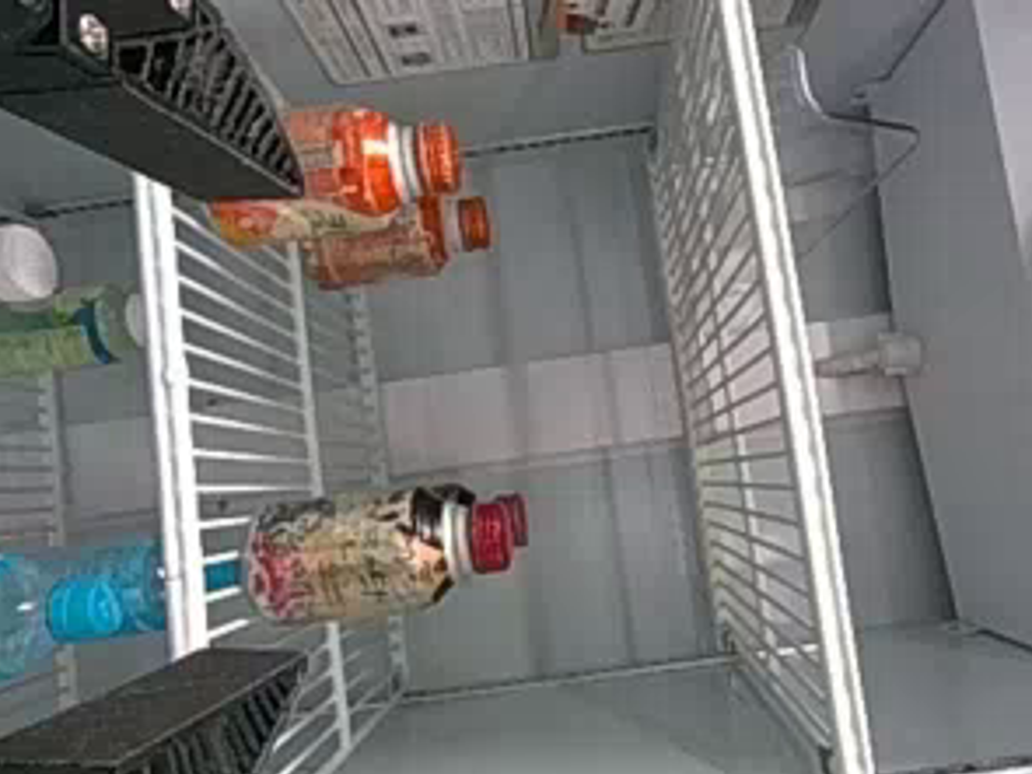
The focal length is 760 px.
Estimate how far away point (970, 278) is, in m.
0.543
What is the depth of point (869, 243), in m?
0.692
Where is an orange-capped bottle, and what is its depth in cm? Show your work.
Pixel: (376, 166)
Opposite edges: (327, 110), (341, 231)
Span in pixels = sqrt((341 - 327)^2 + (231 - 110)^2) = 122 px
Real span ≈ 6.0 cm
Distance = focal length * real span / span in pixels = 760 * 6.0 / 122 = 37.4 cm
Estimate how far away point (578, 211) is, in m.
0.705
